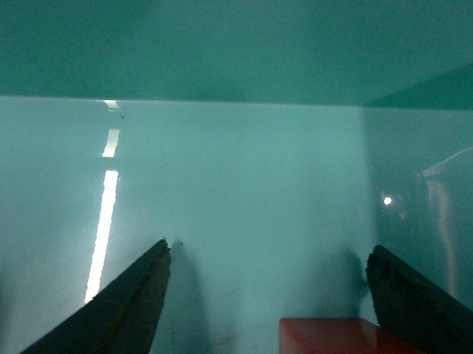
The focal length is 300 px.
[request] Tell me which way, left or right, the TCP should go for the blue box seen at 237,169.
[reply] Left for the blue box seen at 237,169.
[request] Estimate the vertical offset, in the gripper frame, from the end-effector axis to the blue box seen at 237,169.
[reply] 1.9cm up.
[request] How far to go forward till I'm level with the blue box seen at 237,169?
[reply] That'd be 2.4cm.
